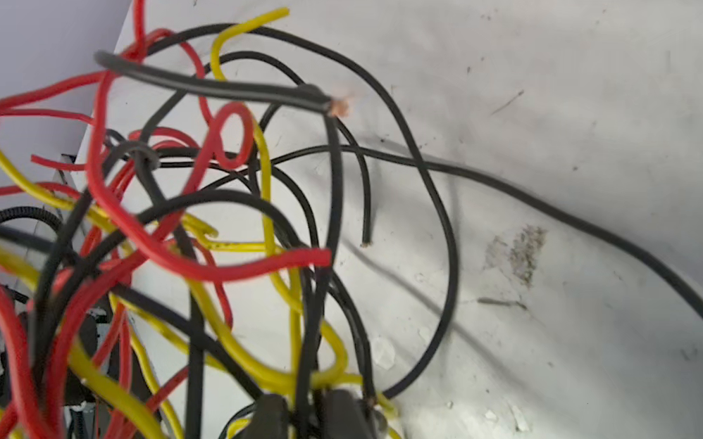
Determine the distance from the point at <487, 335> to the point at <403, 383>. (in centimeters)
approx. 3.8 cm
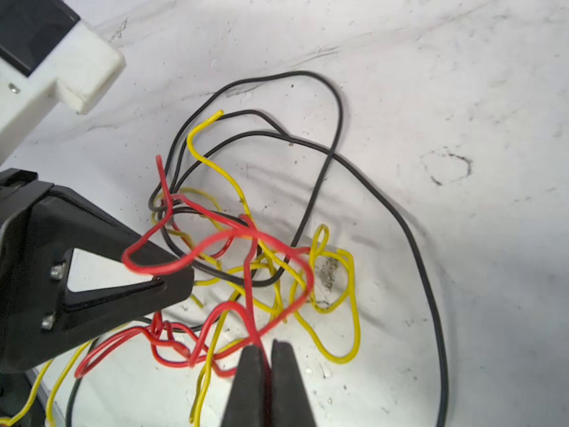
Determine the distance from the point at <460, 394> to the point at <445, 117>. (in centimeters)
approx. 13.0 cm
